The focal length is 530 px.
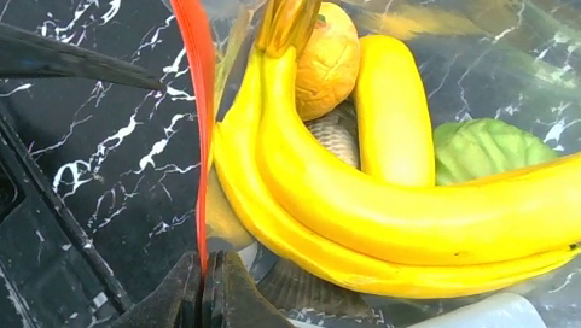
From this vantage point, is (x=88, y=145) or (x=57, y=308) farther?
(x=88, y=145)

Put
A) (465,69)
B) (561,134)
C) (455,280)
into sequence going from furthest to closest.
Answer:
(465,69)
(561,134)
(455,280)

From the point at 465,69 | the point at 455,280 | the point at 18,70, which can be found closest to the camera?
the point at 18,70

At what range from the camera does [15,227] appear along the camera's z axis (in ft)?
1.35

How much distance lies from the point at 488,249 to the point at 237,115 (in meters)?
0.10

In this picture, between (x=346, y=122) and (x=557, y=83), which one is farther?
(x=557, y=83)

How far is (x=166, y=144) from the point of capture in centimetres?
40.4

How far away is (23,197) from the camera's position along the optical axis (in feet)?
1.37

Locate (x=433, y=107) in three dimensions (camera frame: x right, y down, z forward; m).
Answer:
(0.095, -0.037, 0.370)

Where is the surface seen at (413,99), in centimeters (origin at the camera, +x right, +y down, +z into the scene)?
(5.7, -3.0, 25.8)

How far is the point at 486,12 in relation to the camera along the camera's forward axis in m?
0.38

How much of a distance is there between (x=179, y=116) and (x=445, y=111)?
0.20 meters

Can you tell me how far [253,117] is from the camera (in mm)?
202

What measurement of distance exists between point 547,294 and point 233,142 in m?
0.23

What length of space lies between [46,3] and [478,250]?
1.466 ft

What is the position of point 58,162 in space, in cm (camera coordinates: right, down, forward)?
(-19.4, -0.2, 42.0)

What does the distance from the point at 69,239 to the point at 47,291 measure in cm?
4.4

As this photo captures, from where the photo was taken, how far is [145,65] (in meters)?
0.43

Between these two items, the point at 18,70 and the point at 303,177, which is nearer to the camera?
the point at 18,70

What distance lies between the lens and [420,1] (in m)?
0.39

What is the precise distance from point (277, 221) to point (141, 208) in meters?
0.23

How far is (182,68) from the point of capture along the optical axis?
0.42 m

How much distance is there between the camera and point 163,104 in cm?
41.5
